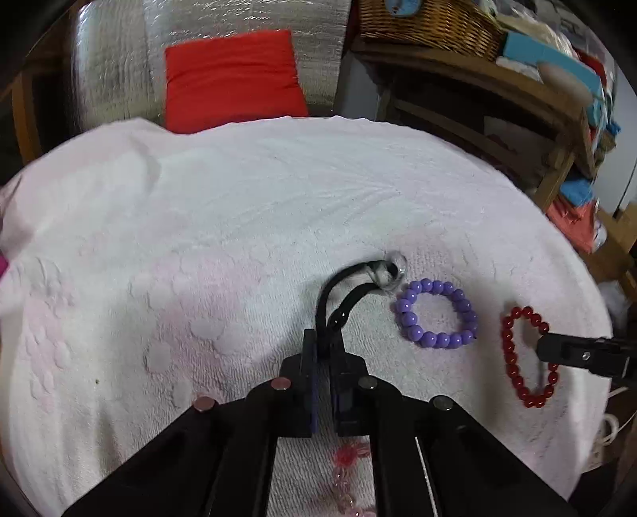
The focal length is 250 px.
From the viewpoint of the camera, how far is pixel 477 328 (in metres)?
0.134

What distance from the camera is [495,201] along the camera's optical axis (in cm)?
28.3

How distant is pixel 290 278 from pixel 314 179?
137 millimetres

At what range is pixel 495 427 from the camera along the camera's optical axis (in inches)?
3.70

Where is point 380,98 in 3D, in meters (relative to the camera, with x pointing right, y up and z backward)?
(0.272, 0.763, -0.843)

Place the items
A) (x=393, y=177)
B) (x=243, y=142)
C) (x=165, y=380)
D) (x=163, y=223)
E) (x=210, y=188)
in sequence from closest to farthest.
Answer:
(x=165, y=380), (x=163, y=223), (x=210, y=188), (x=393, y=177), (x=243, y=142)

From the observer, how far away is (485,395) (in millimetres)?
108

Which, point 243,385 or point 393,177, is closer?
point 243,385

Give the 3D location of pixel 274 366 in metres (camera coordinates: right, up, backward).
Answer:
(-0.022, -0.048, -0.118)

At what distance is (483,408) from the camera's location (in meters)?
0.103

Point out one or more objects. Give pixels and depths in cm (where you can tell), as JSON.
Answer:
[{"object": "red cushion", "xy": [233, 80], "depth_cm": 47.4}, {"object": "black cord bracelet", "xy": [342, 294]}, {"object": "wicker basket", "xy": [430, 23]}, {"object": "clear bead charm", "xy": [388, 271]}, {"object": "purple bead bracelet", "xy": [436, 313]}, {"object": "pink-white towel", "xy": [238, 223], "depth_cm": 18.5}]

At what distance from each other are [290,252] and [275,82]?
63.4 cm

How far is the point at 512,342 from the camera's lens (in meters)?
0.131

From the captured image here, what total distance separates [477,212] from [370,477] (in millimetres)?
292

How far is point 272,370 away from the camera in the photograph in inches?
4.57

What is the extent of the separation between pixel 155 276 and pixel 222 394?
0.317 feet

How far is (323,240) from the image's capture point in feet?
0.575

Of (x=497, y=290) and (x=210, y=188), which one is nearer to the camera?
(x=497, y=290)
